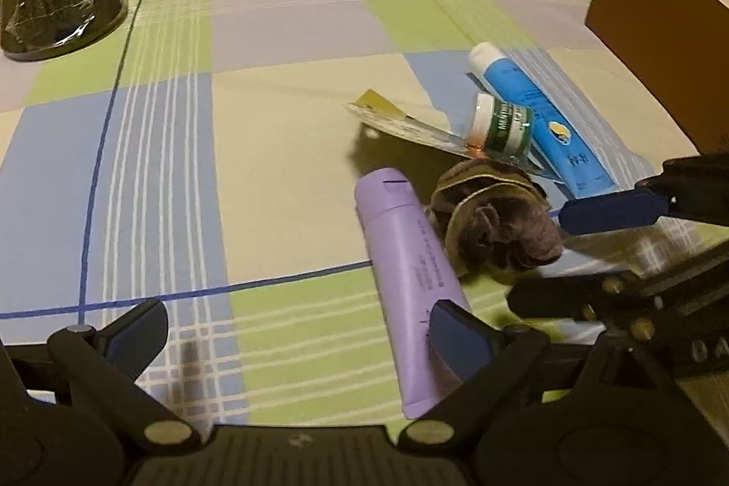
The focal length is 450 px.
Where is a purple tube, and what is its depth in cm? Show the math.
Pixel: (408, 281)
Opposite edges: (379, 297), (457, 279)
Apparent size = sqrt((457 - 379)^2 + (297 - 279)^2) = 80 px
Real size ≈ 3.4 cm
Depth = focal length * real size / apparent size = 450 * 3.4 / 80 = 19.1 cm
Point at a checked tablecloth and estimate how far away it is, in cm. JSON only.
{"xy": [165, 149], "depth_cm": 25.1}
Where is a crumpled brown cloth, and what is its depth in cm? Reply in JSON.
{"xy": [495, 221], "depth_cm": 16.8}
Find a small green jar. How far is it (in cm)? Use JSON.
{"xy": [504, 125], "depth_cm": 21.6}
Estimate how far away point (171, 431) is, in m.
0.060
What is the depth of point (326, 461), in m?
0.054
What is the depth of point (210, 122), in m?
0.266
